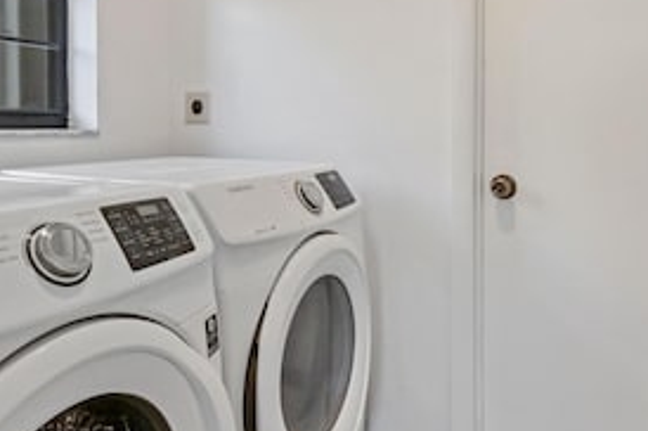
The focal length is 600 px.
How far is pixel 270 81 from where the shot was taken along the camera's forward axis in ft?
5.83

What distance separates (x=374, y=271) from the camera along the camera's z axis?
5.65 feet

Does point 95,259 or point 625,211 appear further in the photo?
point 625,211

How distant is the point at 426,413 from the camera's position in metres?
1.71

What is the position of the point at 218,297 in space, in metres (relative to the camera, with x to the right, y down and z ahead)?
(-0.18, 0.13, 1.01)

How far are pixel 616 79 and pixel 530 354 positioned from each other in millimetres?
713

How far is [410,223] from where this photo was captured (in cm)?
165

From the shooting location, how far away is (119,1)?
5.70 feet

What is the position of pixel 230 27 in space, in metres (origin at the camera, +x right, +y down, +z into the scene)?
(-0.30, -0.61, 1.82)

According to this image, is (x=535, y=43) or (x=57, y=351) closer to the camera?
(x=57, y=351)

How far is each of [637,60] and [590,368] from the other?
29.4 inches

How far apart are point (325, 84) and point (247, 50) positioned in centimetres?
29

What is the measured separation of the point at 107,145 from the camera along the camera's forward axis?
5.80 ft

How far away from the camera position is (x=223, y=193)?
1.07 meters

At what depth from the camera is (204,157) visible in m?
1.88

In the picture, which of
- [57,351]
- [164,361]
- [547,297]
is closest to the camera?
[57,351]

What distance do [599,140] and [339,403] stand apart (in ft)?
2.92

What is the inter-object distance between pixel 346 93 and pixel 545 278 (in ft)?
2.32

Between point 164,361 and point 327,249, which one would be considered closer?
point 164,361

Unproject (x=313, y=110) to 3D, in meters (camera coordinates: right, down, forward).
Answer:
(-0.04, -0.32, 1.73)

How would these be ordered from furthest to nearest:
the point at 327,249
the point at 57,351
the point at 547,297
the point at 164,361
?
the point at 547,297 → the point at 327,249 → the point at 164,361 → the point at 57,351

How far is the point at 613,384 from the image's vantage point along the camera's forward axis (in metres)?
1.53

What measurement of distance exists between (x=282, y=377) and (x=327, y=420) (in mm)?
258
